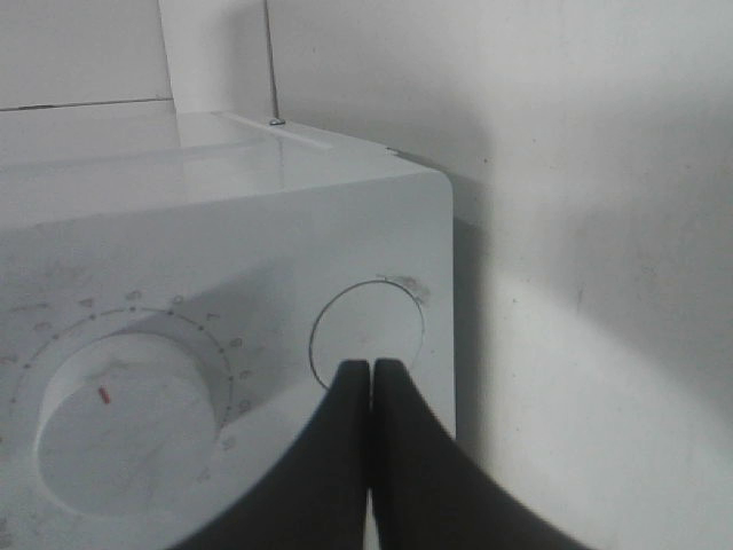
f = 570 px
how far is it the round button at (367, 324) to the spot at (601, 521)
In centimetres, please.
About 8.0 centimetres

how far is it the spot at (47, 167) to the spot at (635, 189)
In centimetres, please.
About 17.0 centimetres

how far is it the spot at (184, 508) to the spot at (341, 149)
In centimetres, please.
About 12.6 centimetres

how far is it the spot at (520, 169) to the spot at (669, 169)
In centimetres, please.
About 4.8 centimetres

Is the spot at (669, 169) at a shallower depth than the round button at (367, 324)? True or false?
True

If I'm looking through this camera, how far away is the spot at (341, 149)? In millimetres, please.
About 209 millimetres

